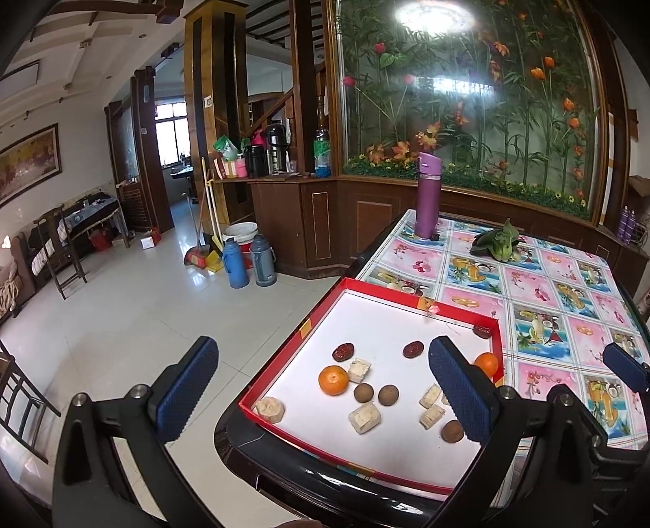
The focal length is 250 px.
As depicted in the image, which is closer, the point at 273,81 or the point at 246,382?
the point at 246,382

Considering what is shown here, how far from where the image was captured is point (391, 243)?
0.581 meters

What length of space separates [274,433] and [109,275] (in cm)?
296.1

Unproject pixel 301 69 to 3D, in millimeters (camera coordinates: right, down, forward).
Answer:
(-137, -1310, 1262)

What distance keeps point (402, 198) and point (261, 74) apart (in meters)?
4.496

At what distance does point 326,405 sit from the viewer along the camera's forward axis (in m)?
0.243

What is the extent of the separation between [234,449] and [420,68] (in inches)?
66.88

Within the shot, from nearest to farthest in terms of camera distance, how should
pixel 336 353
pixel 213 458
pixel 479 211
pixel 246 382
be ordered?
1. pixel 336 353
2. pixel 213 458
3. pixel 246 382
4. pixel 479 211

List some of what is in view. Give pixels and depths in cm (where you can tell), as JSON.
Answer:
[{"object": "shallow red tray", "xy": [386, 323], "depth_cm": 35.5}, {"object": "purple bottle", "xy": [426, 199], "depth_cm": 58.3}, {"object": "patterned tablecloth", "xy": [568, 309]}, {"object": "green leafy vegetable", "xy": [495, 243], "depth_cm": 49.6}]

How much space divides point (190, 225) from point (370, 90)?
2.934 m

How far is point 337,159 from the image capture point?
1.495 m

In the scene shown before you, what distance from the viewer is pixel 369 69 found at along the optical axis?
3.779 ft

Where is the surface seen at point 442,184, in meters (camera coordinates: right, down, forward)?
(0.703, -0.491, 1.290)

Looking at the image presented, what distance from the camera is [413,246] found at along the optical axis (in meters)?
0.586

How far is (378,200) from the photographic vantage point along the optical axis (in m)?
1.469

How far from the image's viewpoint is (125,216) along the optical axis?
10.545 feet

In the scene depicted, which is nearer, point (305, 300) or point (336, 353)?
point (336, 353)

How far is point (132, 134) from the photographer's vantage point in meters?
2.504
